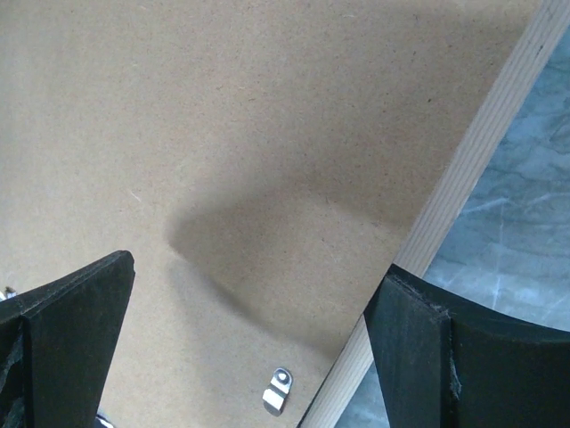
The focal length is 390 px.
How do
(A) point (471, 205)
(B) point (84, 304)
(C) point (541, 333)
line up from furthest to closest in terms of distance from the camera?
(A) point (471, 205) > (B) point (84, 304) > (C) point (541, 333)

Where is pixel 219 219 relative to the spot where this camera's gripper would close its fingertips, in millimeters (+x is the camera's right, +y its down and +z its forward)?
(-11, -16, 6)

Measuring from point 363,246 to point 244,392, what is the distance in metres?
0.089

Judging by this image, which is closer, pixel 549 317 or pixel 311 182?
pixel 311 182

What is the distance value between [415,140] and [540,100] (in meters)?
0.072

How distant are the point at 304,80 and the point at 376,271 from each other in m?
0.067

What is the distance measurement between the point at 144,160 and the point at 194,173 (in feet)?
0.097

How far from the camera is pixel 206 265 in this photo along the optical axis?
162mm

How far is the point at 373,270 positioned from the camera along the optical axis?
128 millimetres

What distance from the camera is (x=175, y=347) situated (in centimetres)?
18.1

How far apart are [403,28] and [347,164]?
42 mm

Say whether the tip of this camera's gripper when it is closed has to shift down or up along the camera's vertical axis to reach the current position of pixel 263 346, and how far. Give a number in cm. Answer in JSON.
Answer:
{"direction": "down", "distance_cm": 3.6}

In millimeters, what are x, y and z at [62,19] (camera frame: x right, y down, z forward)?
(-107, -94, 177)

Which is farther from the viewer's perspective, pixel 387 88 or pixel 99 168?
pixel 99 168

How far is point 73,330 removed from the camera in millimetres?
99

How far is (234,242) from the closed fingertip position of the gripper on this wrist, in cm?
1.0

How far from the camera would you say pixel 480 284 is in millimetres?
179

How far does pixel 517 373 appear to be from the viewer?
0.061 meters

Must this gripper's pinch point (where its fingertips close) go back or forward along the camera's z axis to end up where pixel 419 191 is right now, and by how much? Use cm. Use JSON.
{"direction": "back", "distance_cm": 3.0}

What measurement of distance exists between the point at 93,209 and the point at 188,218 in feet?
0.215

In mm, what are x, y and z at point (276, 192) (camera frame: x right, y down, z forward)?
(-3, -8, 141)

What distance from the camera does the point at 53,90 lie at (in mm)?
191

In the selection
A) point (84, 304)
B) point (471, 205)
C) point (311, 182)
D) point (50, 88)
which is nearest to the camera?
point (84, 304)

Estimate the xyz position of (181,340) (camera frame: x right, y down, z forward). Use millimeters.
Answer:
(-49, 59, 178)

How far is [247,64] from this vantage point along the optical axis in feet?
0.451

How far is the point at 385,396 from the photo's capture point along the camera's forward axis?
0.399ft
